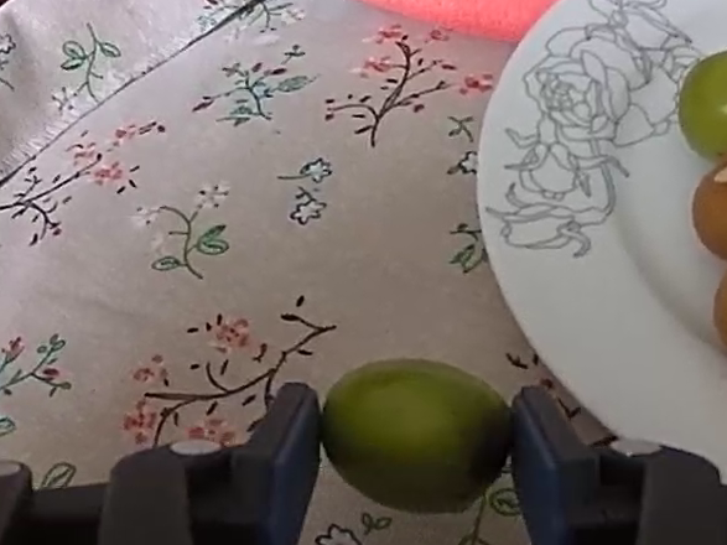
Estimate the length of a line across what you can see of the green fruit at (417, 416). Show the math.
Physical size: about 2.3 cm
Opposite edges: (417, 358), (417, 513)
Size in pixels = 513 - 358 = 155 px
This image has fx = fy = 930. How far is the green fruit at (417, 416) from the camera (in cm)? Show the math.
Depth = focal length * physical size / size in pixels = 930 * 2.3 / 155 = 13.8 cm
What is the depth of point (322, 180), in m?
0.26
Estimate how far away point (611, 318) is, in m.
0.19
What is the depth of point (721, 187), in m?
0.19
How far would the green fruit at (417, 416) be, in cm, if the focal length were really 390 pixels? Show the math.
Depth = focal length * physical size / size in pixels = 390 * 2.3 / 155 = 5.8 cm
